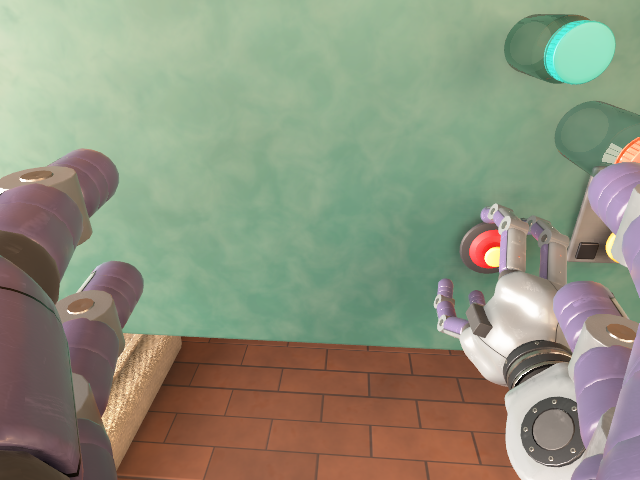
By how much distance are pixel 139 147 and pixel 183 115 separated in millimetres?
75

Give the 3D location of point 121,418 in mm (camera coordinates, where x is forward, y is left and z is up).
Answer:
(1122, 519, -467)

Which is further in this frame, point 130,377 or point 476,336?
point 130,377

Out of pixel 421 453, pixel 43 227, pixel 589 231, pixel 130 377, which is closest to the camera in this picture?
pixel 43 227

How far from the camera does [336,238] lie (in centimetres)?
57.9

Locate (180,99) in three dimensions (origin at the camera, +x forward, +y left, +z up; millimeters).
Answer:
(508, 165, 166)

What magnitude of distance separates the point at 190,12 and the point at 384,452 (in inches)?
43.17

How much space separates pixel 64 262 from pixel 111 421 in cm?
120.4

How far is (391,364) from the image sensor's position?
142.0cm

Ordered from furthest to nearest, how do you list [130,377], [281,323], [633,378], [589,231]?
[130,377] > [281,323] > [589,231] > [633,378]

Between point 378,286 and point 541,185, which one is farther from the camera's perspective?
point 378,286

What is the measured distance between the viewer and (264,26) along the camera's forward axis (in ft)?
1.525

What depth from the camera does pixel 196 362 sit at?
1428 millimetres

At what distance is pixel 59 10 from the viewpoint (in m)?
0.473

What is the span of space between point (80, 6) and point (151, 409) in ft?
3.662

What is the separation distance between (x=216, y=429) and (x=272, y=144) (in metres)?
0.962

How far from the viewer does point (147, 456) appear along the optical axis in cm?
112.6

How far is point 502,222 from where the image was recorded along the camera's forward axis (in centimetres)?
44.9

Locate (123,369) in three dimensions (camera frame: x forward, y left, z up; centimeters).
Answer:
(126.5, 57.9, -38.2)

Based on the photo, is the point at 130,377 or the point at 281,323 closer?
the point at 281,323

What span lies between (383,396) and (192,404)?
57.2 centimetres

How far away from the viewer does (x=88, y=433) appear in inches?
3.91

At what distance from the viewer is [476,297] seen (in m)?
0.549
